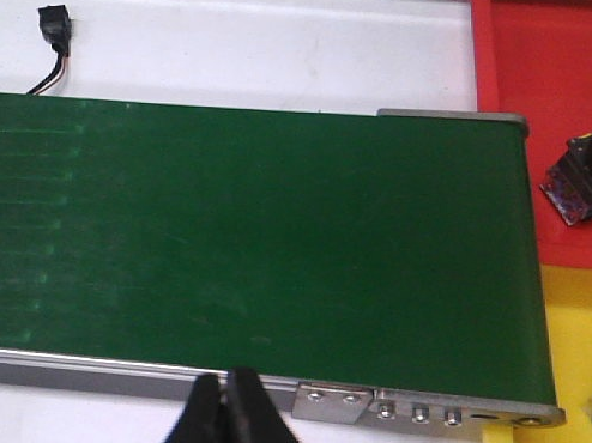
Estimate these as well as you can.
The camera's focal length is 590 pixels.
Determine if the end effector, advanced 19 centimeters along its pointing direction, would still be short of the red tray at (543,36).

Yep

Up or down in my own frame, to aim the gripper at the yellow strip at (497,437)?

down

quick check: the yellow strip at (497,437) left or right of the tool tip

right

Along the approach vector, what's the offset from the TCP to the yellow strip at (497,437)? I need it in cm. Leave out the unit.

14

